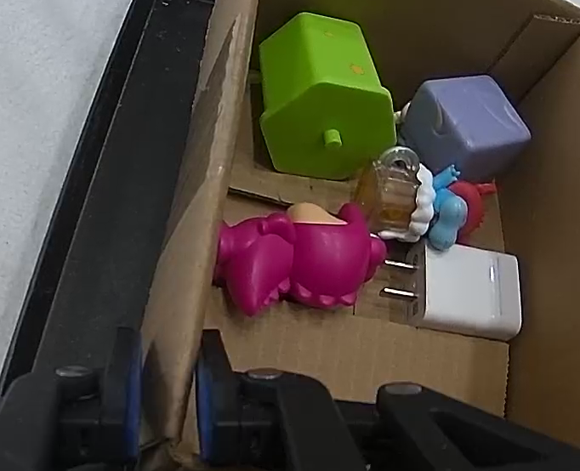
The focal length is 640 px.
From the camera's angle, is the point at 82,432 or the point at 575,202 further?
the point at 575,202

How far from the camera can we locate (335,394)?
206 millimetres

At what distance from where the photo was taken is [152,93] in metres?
0.253

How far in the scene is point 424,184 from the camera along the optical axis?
22.5cm

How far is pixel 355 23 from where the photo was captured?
243mm

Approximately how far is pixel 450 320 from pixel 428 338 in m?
0.010

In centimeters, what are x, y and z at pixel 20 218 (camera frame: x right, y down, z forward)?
(-9.5, -0.6, 21.1)

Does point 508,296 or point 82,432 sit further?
point 508,296

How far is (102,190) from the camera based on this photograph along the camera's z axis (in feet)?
0.740

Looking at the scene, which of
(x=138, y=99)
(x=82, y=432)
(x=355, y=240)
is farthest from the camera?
(x=138, y=99)

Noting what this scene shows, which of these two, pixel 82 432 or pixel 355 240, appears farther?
pixel 355 240

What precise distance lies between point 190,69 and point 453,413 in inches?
8.28

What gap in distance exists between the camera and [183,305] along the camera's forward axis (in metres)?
0.131

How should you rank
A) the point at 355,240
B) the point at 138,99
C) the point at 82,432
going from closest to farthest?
the point at 82,432 < the point at 355,240 < the point at 138,99

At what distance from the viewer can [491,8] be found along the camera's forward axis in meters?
0.233

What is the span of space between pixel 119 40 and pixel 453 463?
21.9 cm

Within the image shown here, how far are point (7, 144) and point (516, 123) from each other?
0.200 meters

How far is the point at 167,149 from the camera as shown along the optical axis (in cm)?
24.2

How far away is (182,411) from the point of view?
0.409 ft

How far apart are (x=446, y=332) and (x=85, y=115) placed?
0.535ft

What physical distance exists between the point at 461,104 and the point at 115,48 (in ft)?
0.456

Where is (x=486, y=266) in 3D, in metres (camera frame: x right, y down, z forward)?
(0.075, 0.012, 0.234)

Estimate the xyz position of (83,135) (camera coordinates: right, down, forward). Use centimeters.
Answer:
(-7.4, -3.6, 21.8)
